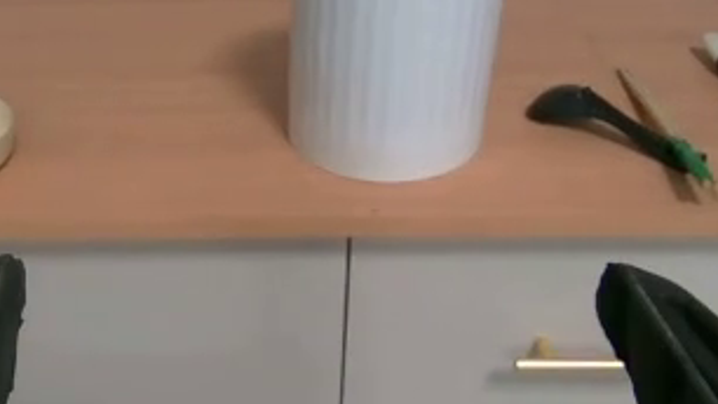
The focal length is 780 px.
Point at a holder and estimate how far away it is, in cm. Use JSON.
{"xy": [400, 22], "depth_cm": 42.7}
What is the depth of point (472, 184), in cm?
48.9
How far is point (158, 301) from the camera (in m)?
0.527
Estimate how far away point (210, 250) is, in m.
0.495
